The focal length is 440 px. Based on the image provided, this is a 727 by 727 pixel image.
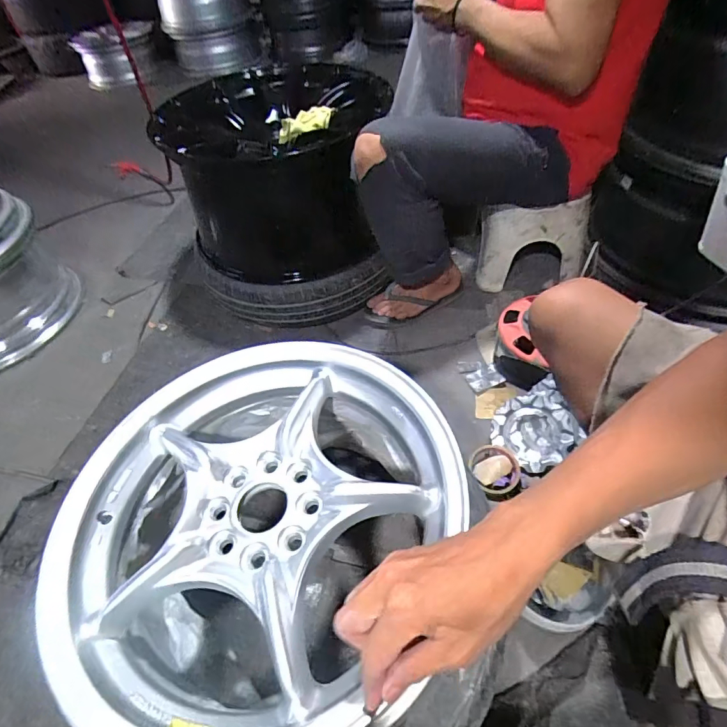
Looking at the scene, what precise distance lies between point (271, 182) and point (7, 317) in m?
0.787

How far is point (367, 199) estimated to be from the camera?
761mm

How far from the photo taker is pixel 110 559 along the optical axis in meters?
0.453

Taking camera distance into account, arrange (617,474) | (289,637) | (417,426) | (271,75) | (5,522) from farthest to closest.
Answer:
(271,75), (5,522), (417,426), (289,637), (617,474)

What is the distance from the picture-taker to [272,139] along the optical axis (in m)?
0.901

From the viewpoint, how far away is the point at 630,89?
88.6 cm

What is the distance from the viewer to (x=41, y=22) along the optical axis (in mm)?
1807

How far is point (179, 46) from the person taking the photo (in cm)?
168.3

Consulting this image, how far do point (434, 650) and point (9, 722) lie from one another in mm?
725

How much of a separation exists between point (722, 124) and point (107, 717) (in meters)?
1.176

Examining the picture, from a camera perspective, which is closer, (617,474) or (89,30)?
(617,474)

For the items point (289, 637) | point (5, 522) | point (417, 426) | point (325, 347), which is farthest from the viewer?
point (5, 522)

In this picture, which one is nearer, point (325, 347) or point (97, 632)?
point (97, 632)

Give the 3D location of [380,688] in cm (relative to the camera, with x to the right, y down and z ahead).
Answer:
(1.2, 22.4, 30.2)

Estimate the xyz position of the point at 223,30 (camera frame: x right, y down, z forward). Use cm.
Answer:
(-51.8, -122.8, 162.0)

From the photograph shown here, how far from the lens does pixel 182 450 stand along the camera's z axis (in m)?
0.497

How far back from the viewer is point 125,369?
99.7 centimetres

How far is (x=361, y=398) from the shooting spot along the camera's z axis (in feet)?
1.787

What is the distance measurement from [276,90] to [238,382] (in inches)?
28.87

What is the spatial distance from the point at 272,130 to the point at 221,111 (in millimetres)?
104

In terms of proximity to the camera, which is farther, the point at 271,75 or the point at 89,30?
the point at 89,30

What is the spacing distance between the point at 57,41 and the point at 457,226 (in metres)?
2.003

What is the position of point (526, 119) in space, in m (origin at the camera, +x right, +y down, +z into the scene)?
(0.287, -0.429, 0.771)
